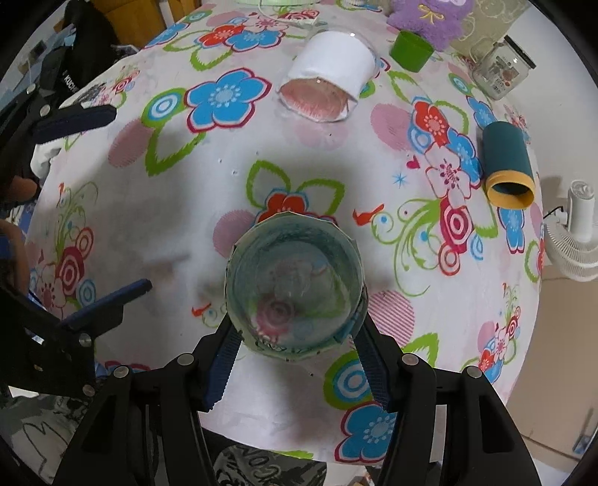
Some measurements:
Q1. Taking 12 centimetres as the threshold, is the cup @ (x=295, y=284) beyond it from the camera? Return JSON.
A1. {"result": false}

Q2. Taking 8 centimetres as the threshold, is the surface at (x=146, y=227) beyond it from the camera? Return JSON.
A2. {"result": true}

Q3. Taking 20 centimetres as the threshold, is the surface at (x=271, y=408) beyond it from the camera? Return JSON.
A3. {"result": false}

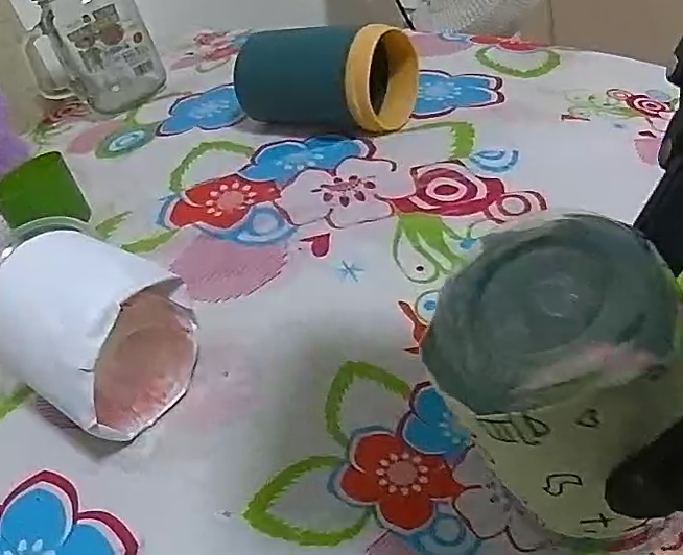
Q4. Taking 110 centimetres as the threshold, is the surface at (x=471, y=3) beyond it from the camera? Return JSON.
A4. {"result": false}

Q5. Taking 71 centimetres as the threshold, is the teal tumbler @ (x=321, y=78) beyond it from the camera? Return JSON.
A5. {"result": false}

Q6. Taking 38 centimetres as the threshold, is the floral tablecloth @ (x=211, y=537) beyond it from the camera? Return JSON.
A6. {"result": false}

